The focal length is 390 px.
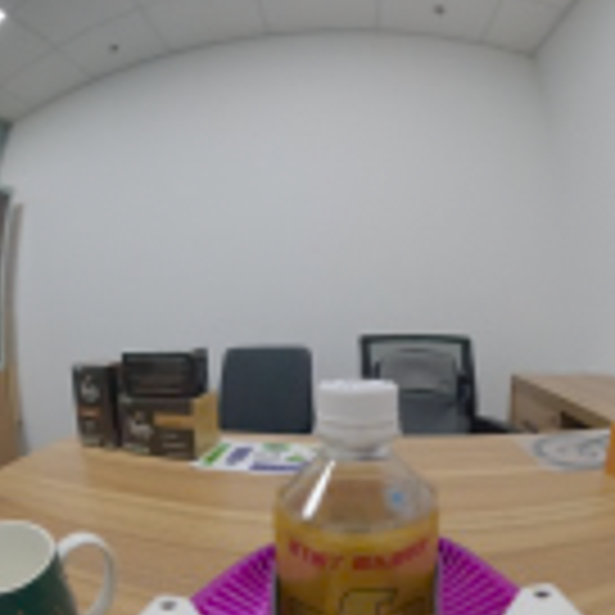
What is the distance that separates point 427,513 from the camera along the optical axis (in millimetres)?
95

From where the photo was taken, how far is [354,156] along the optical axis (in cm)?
175.3

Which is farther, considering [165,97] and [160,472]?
[165,97]

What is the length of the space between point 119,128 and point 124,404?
194.9 cm

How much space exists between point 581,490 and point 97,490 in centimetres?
65.0

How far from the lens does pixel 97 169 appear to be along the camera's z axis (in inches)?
74.88

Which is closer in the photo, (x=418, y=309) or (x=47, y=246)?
(x=418, y=309)

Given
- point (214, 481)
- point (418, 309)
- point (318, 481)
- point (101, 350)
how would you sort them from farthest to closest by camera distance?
point (101, 350), point (418, 309), point (214, 481), point (318, 481)

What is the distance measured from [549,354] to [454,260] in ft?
2.139

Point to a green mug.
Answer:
[20,576]

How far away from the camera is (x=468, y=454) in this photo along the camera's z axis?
1.864 ft

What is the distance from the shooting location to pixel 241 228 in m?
1.793

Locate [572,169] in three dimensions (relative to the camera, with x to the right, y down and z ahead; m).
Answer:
(1.228, -0.747, 1.519)

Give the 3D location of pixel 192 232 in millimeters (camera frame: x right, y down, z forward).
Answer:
(-552, -370, 1818)

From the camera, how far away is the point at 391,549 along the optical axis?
8.7cm

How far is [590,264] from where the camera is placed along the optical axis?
1439 millimetres

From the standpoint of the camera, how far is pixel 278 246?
177.3 cm

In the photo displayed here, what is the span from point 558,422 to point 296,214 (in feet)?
4.450
